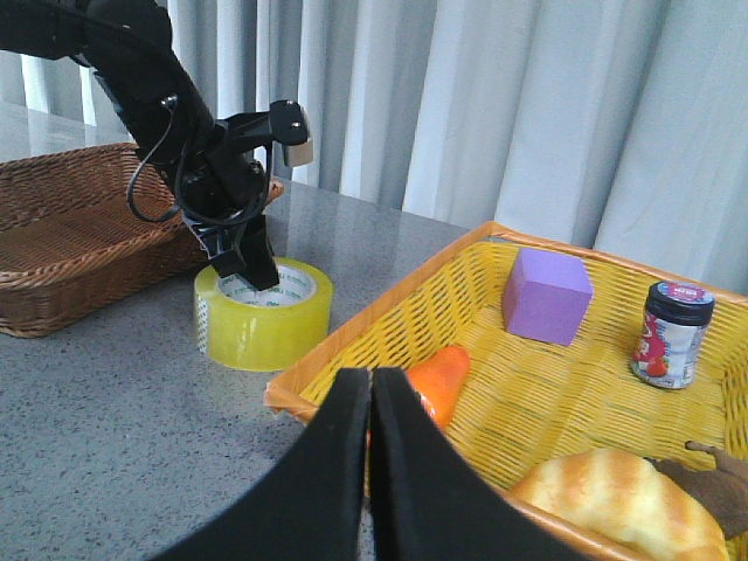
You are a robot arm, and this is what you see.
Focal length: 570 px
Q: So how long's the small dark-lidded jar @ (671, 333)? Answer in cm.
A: 8.5 cm
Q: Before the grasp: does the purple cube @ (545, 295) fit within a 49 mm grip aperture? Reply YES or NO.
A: NO
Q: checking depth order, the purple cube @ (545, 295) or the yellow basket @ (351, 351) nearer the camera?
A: the yellow basket
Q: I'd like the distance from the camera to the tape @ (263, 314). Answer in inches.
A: 16.9 in
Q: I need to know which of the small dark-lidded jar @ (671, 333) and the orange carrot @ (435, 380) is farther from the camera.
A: the small dark-lidded jar
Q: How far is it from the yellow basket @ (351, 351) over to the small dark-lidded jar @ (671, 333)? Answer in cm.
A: 26.5 cm
